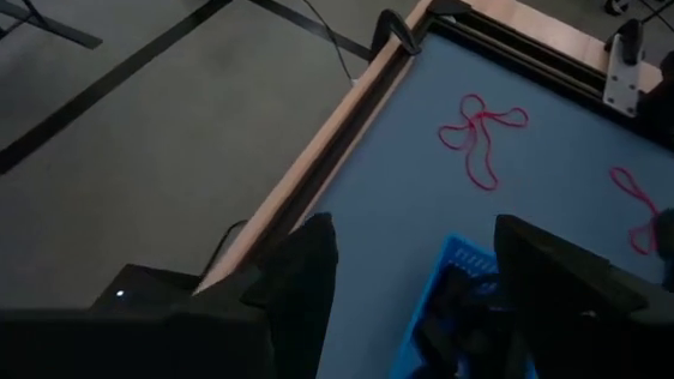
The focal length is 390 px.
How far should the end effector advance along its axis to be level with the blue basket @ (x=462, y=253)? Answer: 230 millimetres
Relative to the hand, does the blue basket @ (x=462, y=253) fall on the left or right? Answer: right
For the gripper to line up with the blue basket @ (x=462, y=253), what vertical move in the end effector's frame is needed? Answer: down: 153 millimetres
